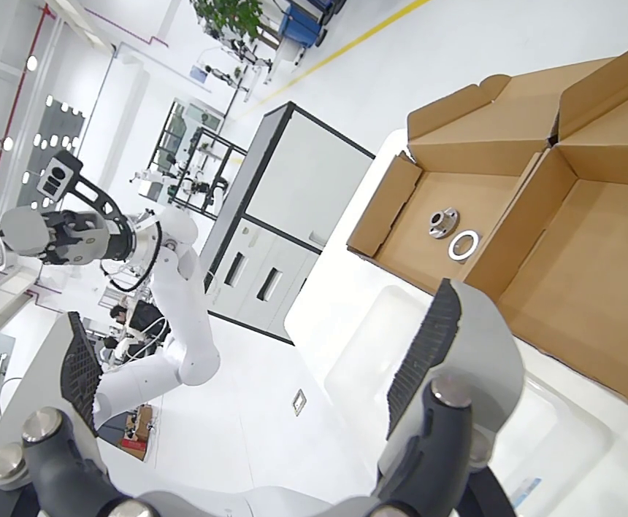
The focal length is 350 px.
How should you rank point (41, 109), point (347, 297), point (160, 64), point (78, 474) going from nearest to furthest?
point (78, 474) → point (347, 297) → point (41, 109) → point (160, 64)

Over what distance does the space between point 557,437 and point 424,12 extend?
334.7 cm

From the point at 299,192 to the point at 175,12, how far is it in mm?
5774

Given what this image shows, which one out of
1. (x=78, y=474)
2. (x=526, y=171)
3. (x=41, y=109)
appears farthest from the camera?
(x=41, y=109)

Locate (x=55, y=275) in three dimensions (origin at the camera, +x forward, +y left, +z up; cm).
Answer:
(510.8, 421.8, -25.3)

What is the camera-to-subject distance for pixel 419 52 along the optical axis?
2718 mm

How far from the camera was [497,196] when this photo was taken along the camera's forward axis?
1.874 feet

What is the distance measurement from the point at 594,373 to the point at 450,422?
1.278ft

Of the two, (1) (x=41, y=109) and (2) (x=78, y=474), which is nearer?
(2) (x=78, y=474)

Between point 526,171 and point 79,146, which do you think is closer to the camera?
point 526,171

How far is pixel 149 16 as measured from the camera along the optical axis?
17.058 feet

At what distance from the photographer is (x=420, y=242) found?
2.215 ft

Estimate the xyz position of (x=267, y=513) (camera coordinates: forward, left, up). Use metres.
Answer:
(0.492, 0.073, -0.394)

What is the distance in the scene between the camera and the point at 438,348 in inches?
3.54

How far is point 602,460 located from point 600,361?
0.306 feet

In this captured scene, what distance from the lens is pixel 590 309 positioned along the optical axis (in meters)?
0.39

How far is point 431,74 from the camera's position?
2.46 meters

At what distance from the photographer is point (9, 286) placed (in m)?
4.96

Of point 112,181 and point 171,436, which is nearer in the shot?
point 171,436

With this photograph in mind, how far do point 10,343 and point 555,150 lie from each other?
22.633ft

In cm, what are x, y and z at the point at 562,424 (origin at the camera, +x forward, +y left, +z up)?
(36.1, -25.2, -16.9)

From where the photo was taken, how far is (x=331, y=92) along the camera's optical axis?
409.7 cm

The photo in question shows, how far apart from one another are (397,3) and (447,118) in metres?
3.47
